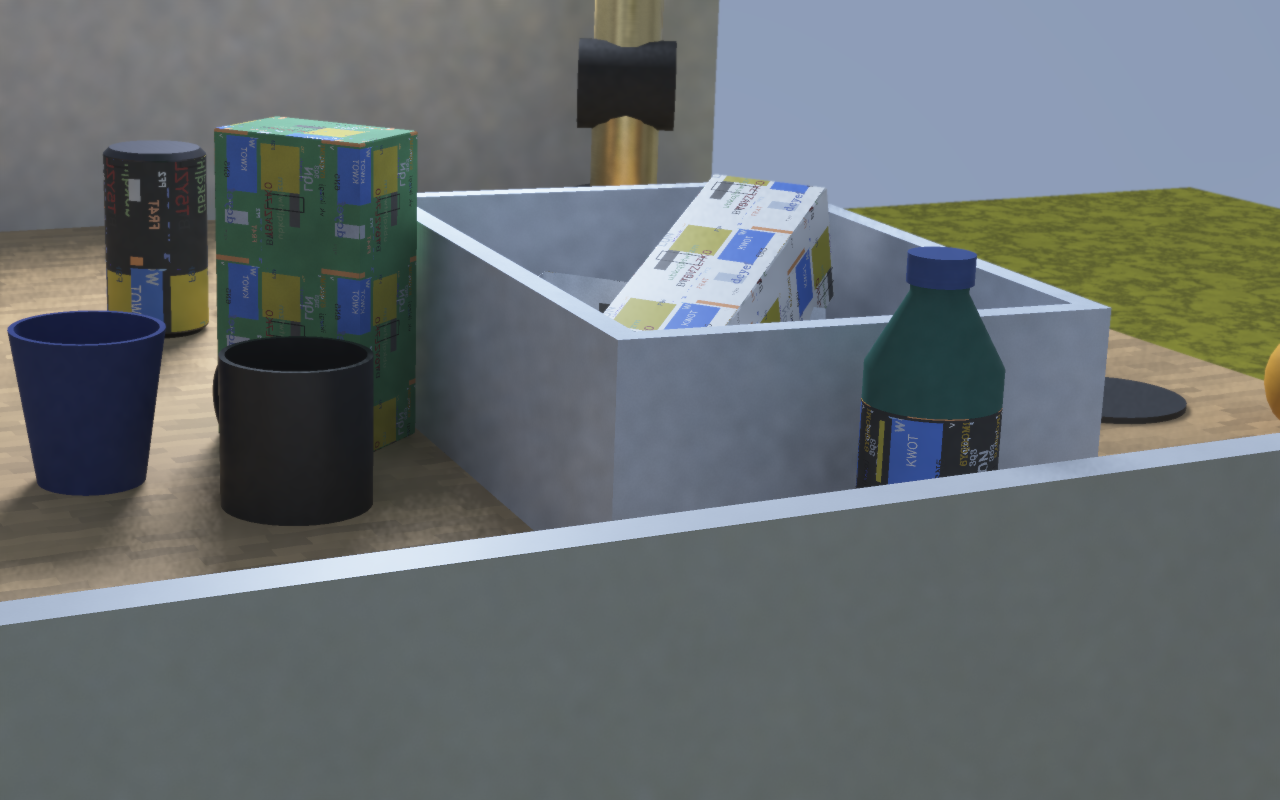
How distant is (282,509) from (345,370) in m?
0.07

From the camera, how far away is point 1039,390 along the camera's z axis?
1.07m

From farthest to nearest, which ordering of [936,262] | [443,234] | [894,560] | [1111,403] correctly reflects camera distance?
[1111,403], [443,234], [936,262], [894,560]

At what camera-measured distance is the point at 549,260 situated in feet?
4.44

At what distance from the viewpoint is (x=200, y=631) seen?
2.261 feet

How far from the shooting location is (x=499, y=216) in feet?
4.38

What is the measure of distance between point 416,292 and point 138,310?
11.02 inches

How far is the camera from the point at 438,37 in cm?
191.7

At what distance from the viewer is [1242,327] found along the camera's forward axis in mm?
5414

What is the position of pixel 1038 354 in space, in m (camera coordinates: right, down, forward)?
(0.192, -0.022, 1.067)

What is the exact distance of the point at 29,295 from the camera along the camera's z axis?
5.121ft

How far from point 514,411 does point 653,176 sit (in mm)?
765

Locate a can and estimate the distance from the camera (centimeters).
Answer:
(157, 232), 142.9 centimeters

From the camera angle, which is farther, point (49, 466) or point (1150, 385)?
point (1150, 385)

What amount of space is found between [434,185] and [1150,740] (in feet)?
3.83

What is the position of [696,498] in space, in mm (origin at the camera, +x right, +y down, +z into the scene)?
(26, 45, 1012)

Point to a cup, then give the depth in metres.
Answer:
(88, 397), 1.103 metres

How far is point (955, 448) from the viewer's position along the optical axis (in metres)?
0.95

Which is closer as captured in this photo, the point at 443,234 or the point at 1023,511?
the point at 1023,511
